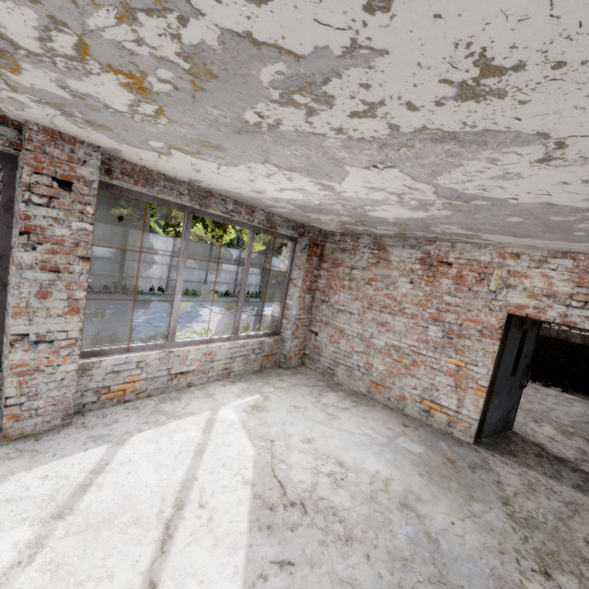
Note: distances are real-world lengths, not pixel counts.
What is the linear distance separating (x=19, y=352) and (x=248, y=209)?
3560 mm

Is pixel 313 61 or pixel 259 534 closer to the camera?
pixel 313 61

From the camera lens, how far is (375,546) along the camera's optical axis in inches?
105

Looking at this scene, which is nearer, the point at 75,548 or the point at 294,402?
the point at 75,548

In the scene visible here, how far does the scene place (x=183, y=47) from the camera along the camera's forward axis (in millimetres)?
1291

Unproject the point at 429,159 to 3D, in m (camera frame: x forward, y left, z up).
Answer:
(1.97, -0.90, 0.90)

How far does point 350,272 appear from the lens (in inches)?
247

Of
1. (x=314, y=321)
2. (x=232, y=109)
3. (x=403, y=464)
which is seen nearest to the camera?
(x=232, y=109)

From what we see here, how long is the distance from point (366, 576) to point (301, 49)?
11.5 feet

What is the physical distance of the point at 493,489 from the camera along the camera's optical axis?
376cm

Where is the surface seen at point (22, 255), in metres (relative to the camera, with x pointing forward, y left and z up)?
(2.85, 2.63, 0.38)

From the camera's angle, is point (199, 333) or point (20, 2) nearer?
point (20, 2)

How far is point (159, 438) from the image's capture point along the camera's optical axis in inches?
140

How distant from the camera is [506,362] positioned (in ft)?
16.3

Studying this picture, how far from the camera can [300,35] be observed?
1101 millimetres

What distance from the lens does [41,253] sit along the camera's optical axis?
9.70 feet

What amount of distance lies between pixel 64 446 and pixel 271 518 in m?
2.32

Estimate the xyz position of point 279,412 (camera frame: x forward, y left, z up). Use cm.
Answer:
(466, 24, -187)

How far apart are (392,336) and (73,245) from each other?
512 cm

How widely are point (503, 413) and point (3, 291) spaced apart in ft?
24.4

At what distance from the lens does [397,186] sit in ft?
8.67

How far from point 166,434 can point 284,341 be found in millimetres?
3306

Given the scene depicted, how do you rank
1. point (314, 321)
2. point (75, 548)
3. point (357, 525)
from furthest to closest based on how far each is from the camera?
point (314, 321), point (357, 525), point (75, 548)
